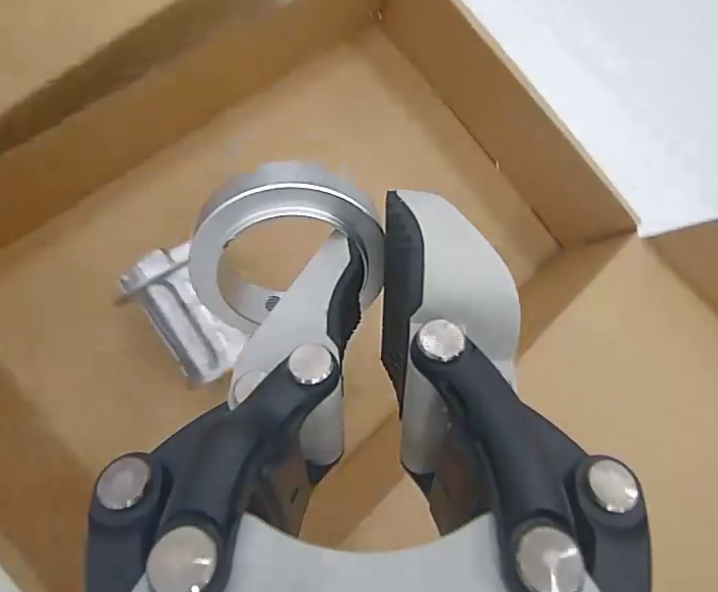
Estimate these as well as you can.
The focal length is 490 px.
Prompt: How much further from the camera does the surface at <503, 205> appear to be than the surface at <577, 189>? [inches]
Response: roughly 1.8 inches

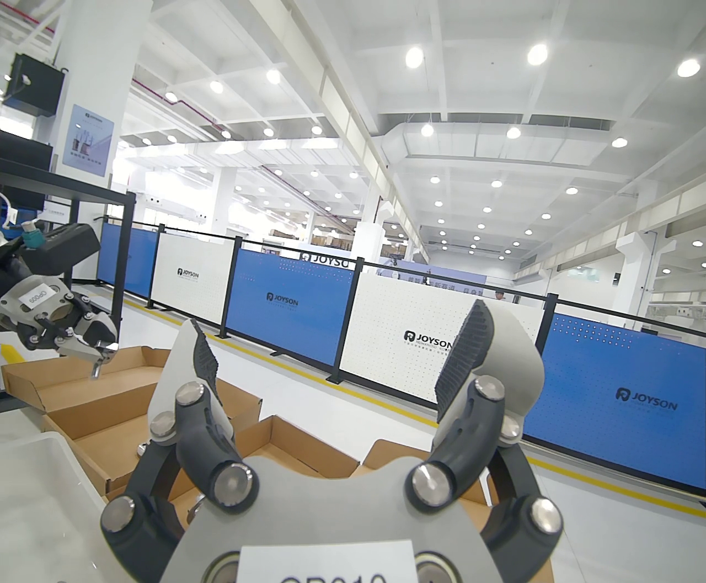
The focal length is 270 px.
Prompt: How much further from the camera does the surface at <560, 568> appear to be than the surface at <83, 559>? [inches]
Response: roughly 22.1 inches

